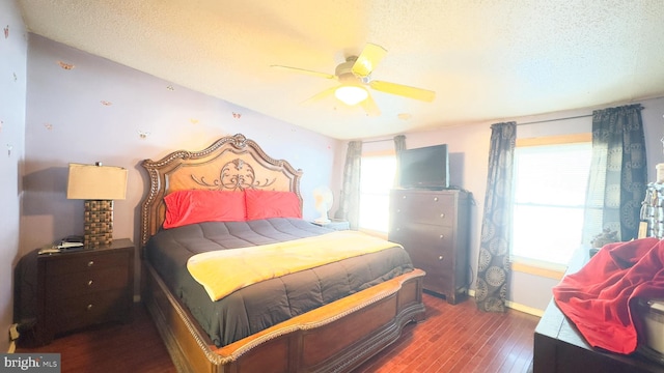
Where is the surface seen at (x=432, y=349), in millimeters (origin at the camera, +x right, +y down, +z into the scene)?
(817, 1334, 2027)

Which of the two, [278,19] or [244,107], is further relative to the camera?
[244,107]

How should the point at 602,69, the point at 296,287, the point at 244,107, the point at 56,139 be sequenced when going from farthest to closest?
the point at 244,107 → the point at 56,139 → the point at 602,69 → the point at 296,287

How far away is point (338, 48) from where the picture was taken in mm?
1809

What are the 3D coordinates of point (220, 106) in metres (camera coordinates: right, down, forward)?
(-1.40, -1.01, 3.12)

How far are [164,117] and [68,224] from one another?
1.31 m

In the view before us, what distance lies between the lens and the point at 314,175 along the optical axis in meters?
4.36

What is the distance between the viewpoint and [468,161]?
327 cm

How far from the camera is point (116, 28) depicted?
1.85m

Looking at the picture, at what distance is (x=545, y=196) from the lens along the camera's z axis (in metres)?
2.81

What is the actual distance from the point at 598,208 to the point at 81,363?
444 cm

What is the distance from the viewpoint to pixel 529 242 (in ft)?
9.50

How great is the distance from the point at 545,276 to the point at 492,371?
4.85ft

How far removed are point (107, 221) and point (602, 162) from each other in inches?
181

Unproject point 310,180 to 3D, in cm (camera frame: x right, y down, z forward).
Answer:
(-37, -10, 429)

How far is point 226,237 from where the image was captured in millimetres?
2449

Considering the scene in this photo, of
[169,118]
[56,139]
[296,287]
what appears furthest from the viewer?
[169,118]

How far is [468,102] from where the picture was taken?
2.57 metres

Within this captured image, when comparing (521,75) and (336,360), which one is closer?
(336,360)

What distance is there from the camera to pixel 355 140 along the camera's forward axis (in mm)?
4523

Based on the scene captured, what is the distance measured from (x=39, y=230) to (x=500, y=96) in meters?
4.27

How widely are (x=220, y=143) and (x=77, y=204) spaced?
1.42 meters

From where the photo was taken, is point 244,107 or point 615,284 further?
point 244,107
